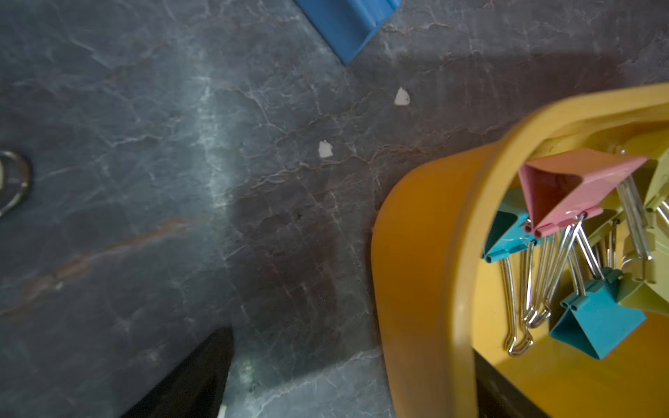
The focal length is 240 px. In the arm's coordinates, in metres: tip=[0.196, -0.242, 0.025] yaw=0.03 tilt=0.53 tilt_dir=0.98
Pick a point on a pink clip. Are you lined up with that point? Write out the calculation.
Pink clip: pixel (600, 170)
Spot straight below the gripper: (321, 319)
Gap right in the image ≈ 0.102 m
Gap up in the image ≈ 0.064 m
Image right, in the arm's axes = (cos(yaw), sin(yaw)) = (cos(0.03), sin(0.03)) = (1.000, 0.030)
Image up, in the arm's axes = (-sin(yaw), cos(yaw)) = (-0.030, 1.000)
Move = gap right × image right + gap up × image up = 0.102 × (1.000, 0.030) + 0.064 × (-0.030, 1.000) = (0.100, 0.067) m
Goal = tip + move = (0.196, -0.242) + (0.100, 0.067) = (0.296, -0.175) m
Length of the move = √(0.100² + 0.067²) = 0.120 m
Lined up (within 0.02 m)? 0.120 ≥ 0.02, so no
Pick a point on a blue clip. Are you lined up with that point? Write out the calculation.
Blue clip: pixel (347, 21)
Spot straight below the gripper: (321, 319)
Gap right in the image ≈ 0.006 m
Gap up in the image ≈ 0.118 m
Image right, in the arm's axes = (cos(yaw), sin(yaw)) = (cos(0.03), sin(0.03)) = (1.000, 0.030)
Image up, in the arm's axes = (-sin(yaw), cos(yaw)) = (-0.030, 1.000)
Move = gap right × image right + gap up × image up = 0.006 × (1.000, 0.030) + 0.118 × (-0.030, 1.000) = (0.002, 0.118) m
Goal = tip + move = (0.196, -0.242) + (0.002, 0.118) = (0.198, -0.124) m
Length of the move = √(0.002² + 0.118²) = 0.118 m
Lined up (within 0.02 m)? 0.118 ≥ 0.02, so no
